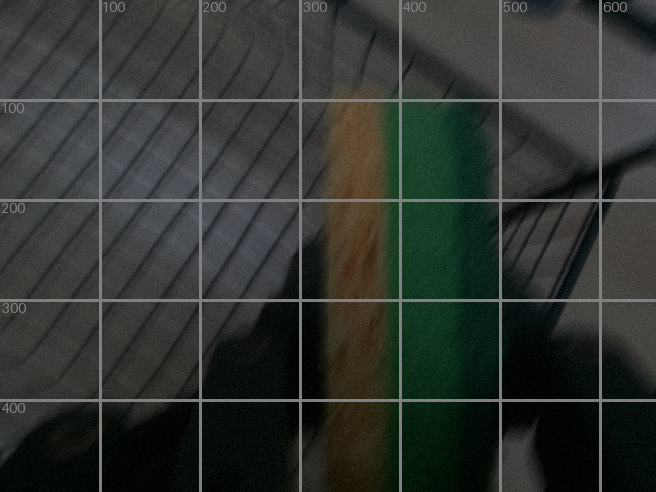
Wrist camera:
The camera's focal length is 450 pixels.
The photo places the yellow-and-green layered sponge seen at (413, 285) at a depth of 65 millimeters.
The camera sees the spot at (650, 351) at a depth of 186 millimeters.
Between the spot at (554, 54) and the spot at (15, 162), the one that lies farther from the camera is the spot at (554, 54).
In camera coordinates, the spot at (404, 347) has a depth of 64 millimeters.
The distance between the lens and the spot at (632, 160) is 102 millimeters.
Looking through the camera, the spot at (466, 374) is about 63 millimeters away.
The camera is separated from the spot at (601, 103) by 206 millimeters.
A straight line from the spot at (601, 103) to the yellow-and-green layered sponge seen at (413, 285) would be 199 millimeters long.
